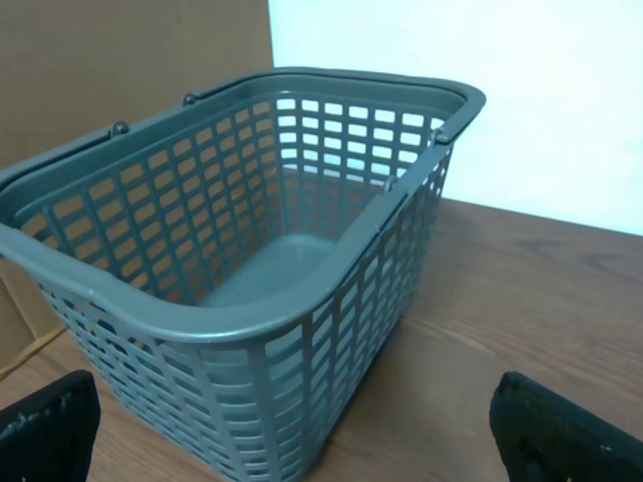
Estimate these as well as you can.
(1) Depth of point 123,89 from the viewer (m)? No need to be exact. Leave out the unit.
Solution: 0.55
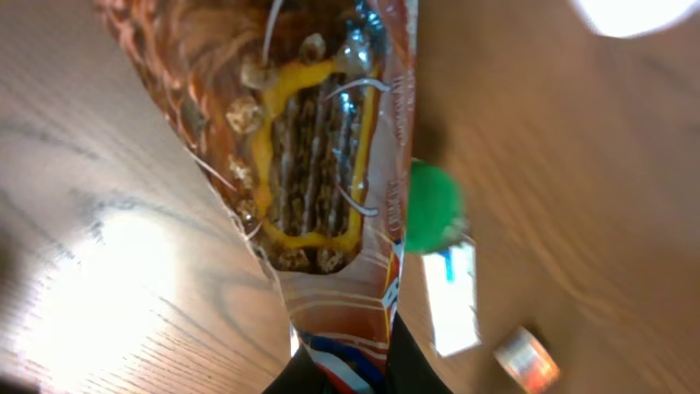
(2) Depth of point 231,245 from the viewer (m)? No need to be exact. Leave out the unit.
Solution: 0.30
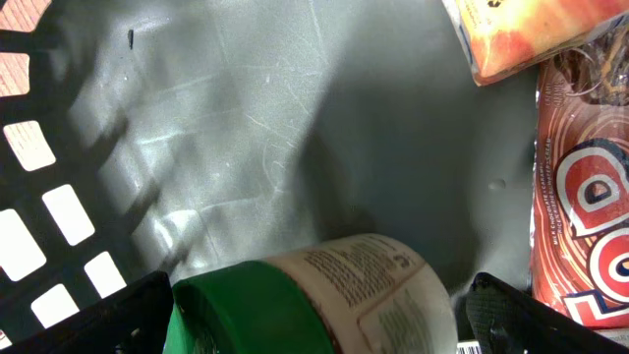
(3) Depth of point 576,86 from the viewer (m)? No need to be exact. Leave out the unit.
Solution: 0.10
